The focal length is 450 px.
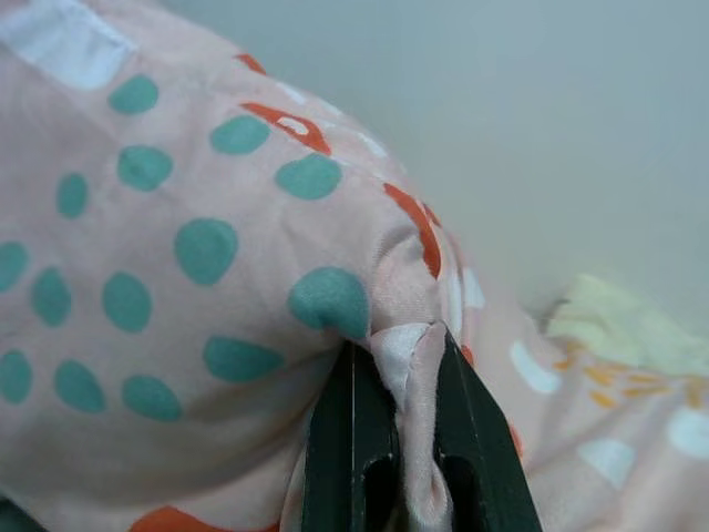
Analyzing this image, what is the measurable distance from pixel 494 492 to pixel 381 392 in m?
0.023

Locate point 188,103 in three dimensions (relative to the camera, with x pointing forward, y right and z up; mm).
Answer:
(120, -45, 42)

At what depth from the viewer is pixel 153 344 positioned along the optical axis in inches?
3.69

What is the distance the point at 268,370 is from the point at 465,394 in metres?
0.039

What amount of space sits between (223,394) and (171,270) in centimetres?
2.8

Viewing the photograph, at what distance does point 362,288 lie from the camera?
0.080m

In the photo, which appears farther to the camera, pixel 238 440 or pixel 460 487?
pixel 238 440

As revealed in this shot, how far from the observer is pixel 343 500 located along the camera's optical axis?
0.064 m

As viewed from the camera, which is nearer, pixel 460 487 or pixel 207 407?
pixel 460 487

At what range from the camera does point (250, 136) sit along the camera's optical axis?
0.107m

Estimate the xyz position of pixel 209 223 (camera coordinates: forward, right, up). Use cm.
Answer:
(9.2, -3.0, 0.8)

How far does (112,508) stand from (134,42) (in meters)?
0.133

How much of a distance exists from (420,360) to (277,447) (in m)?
0.046

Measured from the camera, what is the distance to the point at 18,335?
0.112 metres

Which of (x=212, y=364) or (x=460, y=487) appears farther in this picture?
(x=212, y=364)

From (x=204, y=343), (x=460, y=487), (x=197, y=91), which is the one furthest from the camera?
(x=197, y=91)

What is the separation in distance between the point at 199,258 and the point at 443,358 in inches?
2.01

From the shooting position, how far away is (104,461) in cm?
10.6

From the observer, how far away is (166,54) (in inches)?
5.41

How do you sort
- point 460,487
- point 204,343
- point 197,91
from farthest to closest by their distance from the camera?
point 197,91, point 204,343, point 460,487

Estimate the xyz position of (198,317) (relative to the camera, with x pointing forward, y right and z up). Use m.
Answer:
(0.089, -0.031, -0.011)

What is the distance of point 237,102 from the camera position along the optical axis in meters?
0.119

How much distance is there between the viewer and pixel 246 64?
5.68 inches
